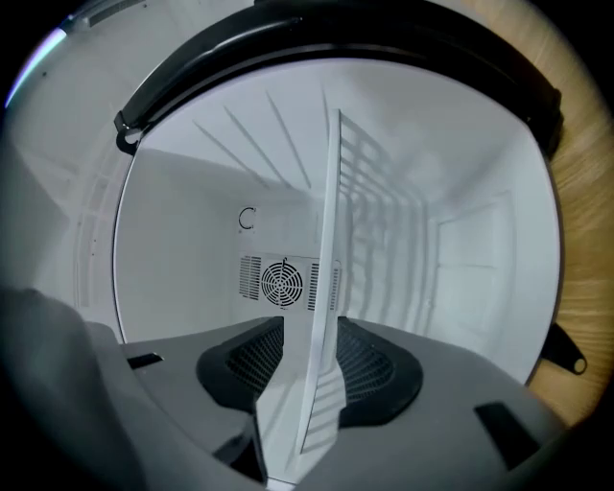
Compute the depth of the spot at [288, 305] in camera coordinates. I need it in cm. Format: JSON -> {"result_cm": 24.9}
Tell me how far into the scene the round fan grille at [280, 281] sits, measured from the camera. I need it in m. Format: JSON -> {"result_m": 0.251}
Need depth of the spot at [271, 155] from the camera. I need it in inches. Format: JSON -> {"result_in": 5.9}
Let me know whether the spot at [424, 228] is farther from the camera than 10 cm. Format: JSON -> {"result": true}
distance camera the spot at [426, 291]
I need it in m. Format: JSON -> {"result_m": 0.189}
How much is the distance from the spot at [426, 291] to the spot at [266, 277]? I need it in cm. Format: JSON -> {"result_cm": 27.5}
